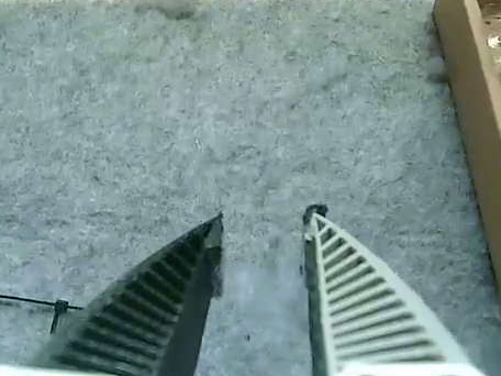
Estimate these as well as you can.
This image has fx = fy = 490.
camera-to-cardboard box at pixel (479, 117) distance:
20 centimetres.
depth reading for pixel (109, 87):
25 centimetres.
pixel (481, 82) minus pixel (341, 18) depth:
-5 centimetres.
